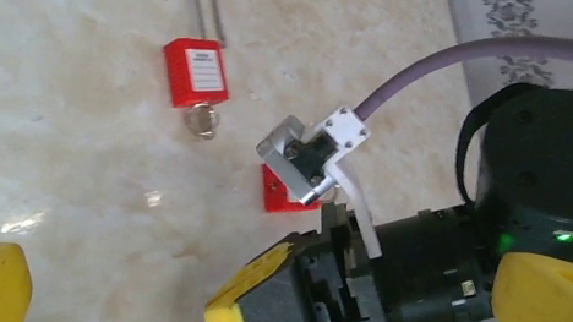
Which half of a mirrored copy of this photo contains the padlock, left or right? Right.
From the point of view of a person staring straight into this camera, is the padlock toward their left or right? Right.
